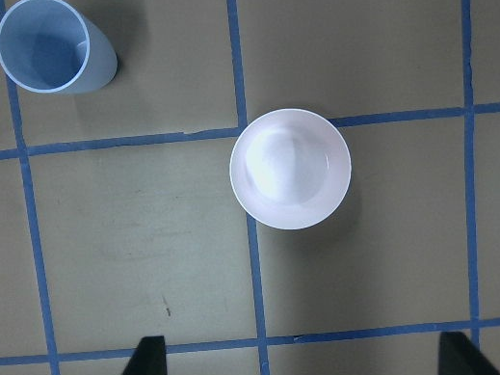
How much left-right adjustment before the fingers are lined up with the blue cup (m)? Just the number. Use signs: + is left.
+0.229

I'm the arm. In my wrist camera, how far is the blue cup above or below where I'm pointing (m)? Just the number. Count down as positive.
-0.157

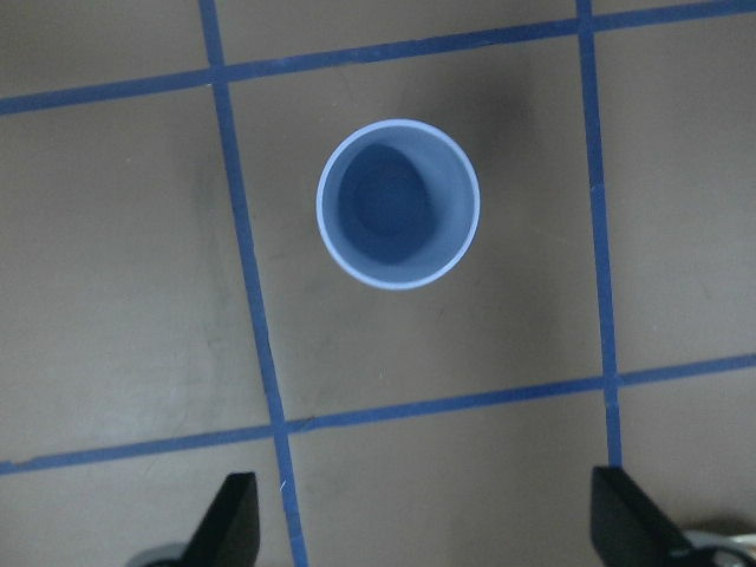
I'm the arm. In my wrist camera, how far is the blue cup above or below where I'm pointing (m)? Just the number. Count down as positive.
-0.085

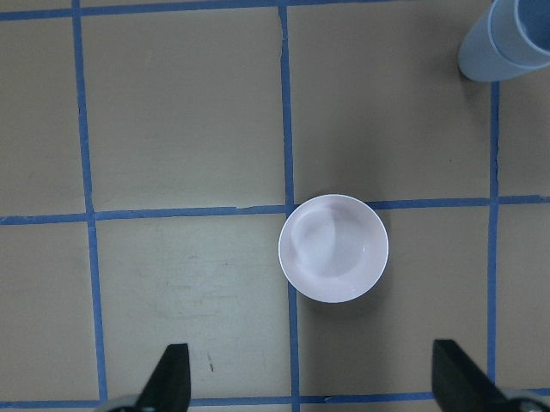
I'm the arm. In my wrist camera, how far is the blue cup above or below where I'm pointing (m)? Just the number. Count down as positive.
-0.178

